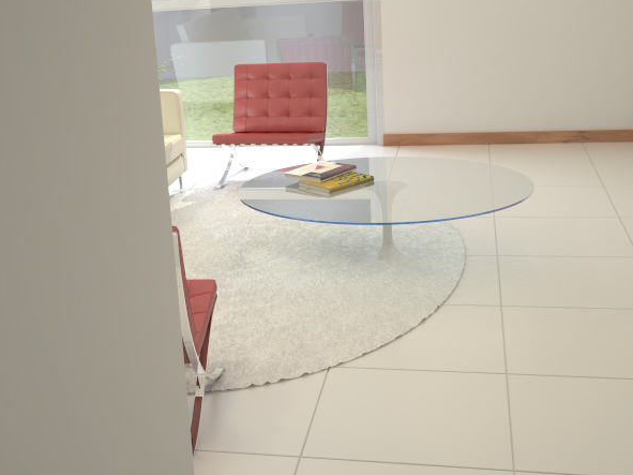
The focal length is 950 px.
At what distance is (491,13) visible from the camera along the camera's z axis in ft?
24.1

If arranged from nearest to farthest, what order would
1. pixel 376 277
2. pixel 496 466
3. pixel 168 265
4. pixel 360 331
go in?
1. pixel 168 265
2. pixel 496 466
3. pixel 360 331
4. pixel 376 277

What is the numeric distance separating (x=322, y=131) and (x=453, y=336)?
9.74ft

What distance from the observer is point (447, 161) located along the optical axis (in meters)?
5.50

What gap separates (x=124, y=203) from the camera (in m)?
1.57

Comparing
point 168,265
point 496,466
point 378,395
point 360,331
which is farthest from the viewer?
point 360,331

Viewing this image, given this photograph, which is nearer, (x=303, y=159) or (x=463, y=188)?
(x=463, y=188)

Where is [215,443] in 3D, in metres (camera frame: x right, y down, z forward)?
(-0.36, 0.73, 3.39)

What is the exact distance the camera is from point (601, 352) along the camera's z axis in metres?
3.99

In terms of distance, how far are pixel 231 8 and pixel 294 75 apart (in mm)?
1206

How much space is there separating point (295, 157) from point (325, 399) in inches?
161

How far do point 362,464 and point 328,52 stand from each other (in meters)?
4.99

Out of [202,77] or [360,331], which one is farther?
[202,77]

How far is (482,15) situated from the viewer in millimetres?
7361

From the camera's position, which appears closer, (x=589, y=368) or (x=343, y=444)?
(x=343, y=444)

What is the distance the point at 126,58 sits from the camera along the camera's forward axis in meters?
1.57

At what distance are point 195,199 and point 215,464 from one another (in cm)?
341

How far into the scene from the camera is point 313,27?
7.64 meters

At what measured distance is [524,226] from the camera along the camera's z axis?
18.4 ft

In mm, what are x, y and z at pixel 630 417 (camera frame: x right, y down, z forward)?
(1093, 626, 3488)

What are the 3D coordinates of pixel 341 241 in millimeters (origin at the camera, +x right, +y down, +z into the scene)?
(137, 22, 5451)

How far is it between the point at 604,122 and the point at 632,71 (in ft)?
1.42

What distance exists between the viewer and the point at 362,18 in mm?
7565
